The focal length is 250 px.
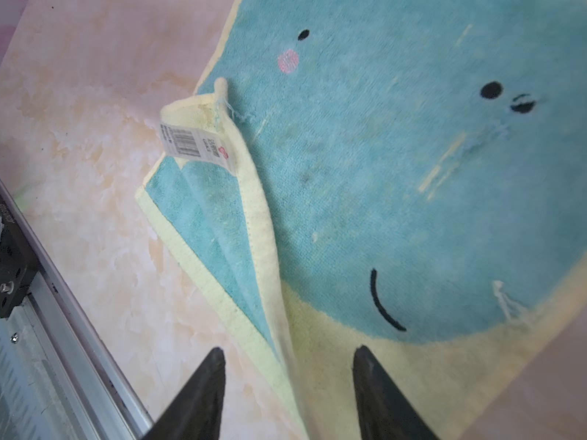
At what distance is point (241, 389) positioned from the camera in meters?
0.153

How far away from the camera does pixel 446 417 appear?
114mm

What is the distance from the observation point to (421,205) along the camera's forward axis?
0.125 m

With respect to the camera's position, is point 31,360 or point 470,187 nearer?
point 470,187

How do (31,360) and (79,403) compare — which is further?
(31,360)

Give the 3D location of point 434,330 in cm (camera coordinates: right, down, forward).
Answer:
(6.6, 4.9, 11.8)

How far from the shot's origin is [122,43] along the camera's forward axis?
0.254 metres

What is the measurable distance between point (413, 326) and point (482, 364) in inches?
1.16

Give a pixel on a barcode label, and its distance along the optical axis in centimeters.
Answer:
(195, 147), 15.2 centimeters

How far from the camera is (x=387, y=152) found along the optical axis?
137 mm

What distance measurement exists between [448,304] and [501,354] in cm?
2.7

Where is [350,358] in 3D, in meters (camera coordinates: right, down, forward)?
(0.030, 0.068, 0.131)

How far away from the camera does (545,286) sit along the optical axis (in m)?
0.107

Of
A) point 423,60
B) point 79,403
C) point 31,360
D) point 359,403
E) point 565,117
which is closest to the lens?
point 359,403

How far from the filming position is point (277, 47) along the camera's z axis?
0.558 feet

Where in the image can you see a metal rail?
(62, 290)

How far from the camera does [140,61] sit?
0.238 m

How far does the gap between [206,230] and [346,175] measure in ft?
0.346

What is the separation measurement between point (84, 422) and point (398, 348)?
257 mm
